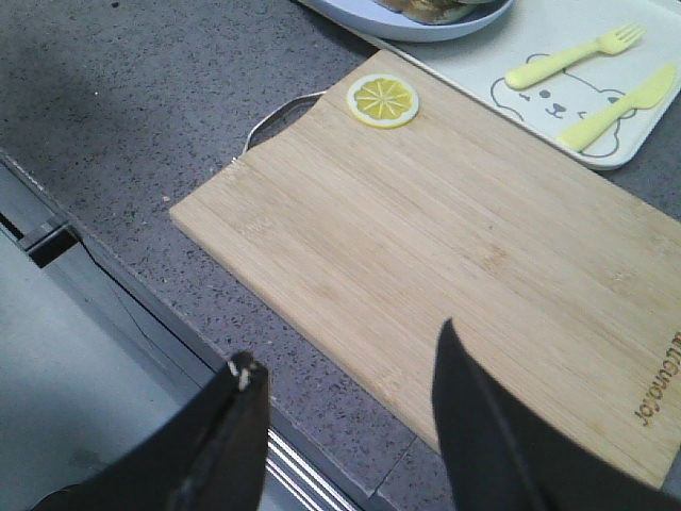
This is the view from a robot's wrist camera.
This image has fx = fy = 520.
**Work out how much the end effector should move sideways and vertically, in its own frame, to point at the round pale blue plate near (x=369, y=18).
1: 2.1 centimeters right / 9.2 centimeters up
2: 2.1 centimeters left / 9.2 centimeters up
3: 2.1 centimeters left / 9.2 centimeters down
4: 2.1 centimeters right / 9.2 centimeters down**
1: 2.1 centimeters right / 9.2 centimeters up

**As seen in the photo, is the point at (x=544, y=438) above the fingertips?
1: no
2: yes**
1: no

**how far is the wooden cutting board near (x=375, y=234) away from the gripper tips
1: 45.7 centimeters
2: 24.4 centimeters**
2: 24.4 centimeters

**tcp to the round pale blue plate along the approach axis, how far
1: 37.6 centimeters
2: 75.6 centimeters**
1: 37.6 centimeters

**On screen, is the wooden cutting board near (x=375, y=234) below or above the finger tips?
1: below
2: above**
2: above

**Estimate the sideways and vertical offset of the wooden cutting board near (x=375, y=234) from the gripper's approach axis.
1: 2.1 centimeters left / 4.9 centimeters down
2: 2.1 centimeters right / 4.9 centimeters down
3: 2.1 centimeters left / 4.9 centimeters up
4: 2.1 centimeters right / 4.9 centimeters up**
2: 2.1 centimeters right / 4.9 centimeters down

